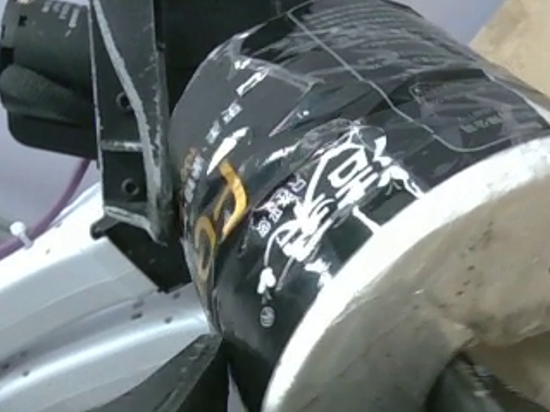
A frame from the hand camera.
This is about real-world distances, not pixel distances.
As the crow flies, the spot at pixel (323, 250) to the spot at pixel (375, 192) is 1.3 centimeters.
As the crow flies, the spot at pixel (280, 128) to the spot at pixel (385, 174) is 3.3 centimeters.
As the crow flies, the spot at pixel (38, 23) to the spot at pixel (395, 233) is 25.7 centimeters.
